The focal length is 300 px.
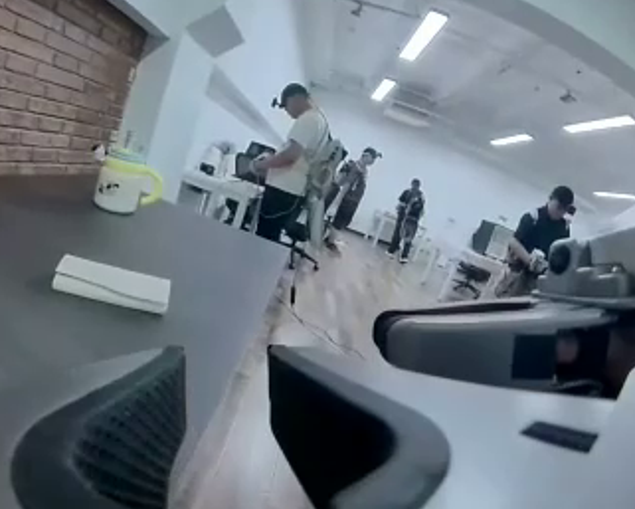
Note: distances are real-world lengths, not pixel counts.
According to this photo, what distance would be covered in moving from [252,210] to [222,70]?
952 mm

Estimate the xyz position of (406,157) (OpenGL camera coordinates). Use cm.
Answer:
(171.7, 175.0, -554.6)

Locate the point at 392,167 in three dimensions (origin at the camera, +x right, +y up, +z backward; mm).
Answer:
(1444, 1577, -5578)

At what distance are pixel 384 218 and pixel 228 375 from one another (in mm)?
5592

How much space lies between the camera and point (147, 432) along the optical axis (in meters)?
0.08

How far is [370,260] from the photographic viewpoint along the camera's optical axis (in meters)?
5.17

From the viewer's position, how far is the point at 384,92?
4816 millimetres

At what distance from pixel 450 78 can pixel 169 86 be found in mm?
4713

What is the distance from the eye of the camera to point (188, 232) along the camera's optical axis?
0.73 metres

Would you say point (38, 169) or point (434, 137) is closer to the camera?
point (38, 169)

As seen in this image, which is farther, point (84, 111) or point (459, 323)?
point (84, 111)

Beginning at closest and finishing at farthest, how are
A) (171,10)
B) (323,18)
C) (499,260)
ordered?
(171,10) → (323,18) → (499,260)

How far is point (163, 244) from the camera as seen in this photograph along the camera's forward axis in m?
0.59

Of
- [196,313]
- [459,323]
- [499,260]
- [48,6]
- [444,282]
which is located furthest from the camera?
[444,282]

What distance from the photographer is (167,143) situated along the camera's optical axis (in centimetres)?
124.7

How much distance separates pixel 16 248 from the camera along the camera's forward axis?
0.31m

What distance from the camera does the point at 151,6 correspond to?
78.4 cm

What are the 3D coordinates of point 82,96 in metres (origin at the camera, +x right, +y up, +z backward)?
(-0.858, 0.589, -0.784)

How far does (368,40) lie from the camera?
3.70 meters

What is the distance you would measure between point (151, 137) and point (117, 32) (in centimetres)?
48.3

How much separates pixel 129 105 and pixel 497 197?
640.2 cm

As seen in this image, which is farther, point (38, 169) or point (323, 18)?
point (323, 18)

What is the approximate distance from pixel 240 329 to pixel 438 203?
5.93 meters
